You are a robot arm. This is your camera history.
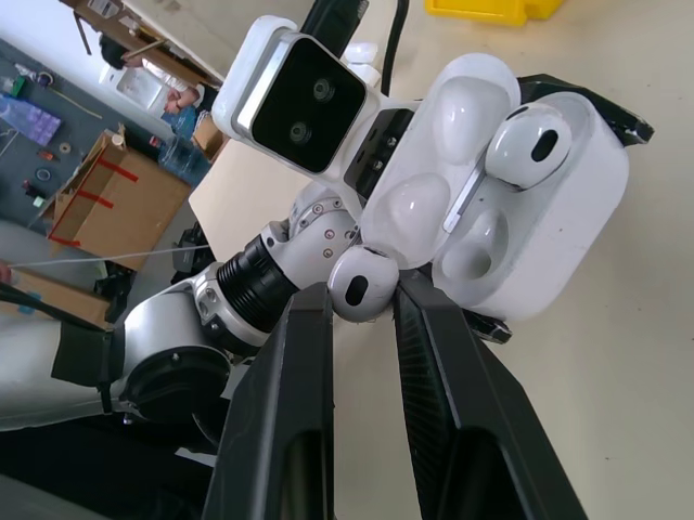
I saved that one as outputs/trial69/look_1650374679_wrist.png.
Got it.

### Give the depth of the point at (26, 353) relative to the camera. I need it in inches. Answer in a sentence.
It's roughly 10 inches from the lens.

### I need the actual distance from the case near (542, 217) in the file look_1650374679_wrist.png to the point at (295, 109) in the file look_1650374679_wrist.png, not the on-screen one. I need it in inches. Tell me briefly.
Roughly 4 inches.

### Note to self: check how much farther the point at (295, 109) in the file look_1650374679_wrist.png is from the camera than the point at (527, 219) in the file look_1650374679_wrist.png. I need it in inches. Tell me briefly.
About 2 inches further away.

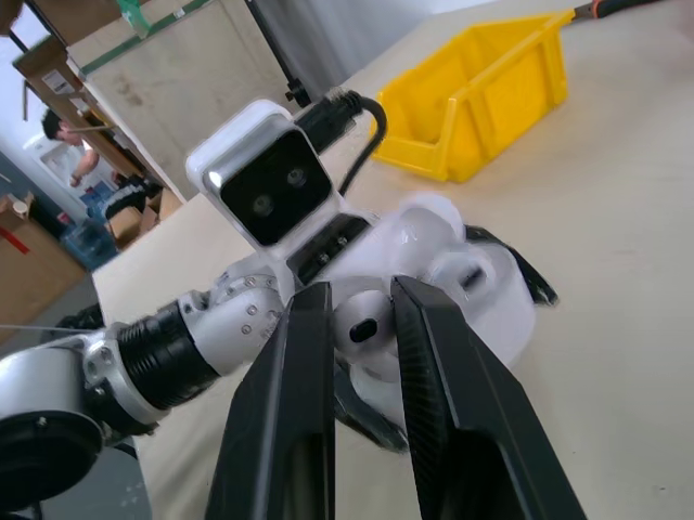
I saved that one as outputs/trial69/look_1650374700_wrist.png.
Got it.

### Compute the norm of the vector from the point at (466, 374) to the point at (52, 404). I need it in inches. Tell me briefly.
Looks like 9 inches.

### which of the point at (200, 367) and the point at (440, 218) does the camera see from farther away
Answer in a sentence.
The point at (200, 367) is further.

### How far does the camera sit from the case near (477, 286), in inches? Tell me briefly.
About 5 inches from the camera.

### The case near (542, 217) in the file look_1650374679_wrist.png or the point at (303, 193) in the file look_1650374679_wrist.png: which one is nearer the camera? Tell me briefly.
Going with the case near (542, 217) in the file look_1650374679_wrist.png.

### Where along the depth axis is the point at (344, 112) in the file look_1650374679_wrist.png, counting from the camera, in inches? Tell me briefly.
Around 6 inches.

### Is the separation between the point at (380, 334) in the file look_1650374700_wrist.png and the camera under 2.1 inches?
no

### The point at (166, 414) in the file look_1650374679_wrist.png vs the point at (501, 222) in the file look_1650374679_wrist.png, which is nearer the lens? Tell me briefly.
The point at (501, 222) in the file look_1650374679_wrist.png, it seems.

